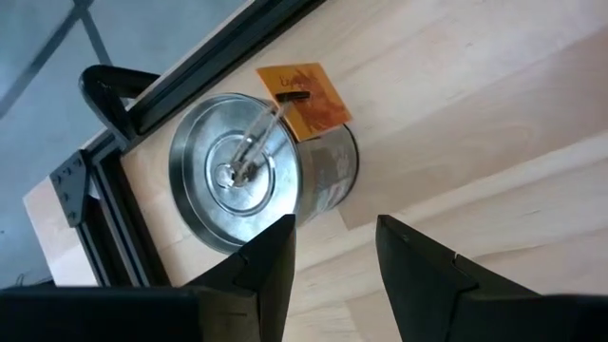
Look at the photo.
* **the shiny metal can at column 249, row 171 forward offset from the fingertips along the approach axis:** 2 inches
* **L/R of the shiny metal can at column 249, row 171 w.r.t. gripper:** Left
